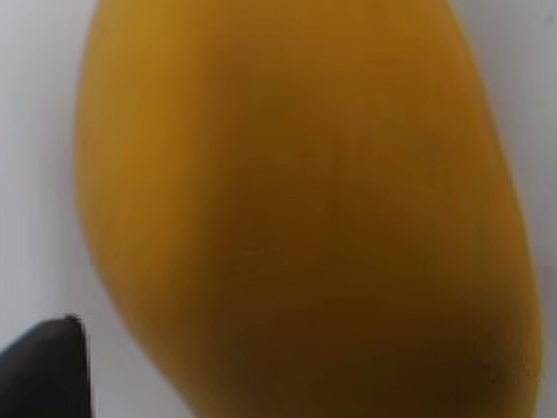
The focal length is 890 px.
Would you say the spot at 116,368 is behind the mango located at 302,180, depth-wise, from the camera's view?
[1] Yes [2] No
[1]

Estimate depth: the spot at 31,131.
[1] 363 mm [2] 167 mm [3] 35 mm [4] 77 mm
[2]

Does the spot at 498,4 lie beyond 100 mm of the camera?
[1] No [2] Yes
[2]

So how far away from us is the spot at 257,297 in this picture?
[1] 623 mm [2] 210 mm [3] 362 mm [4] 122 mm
[4]

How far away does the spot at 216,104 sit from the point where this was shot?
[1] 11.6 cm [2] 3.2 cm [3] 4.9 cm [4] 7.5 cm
[1]

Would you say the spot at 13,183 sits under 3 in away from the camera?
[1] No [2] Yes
[1]

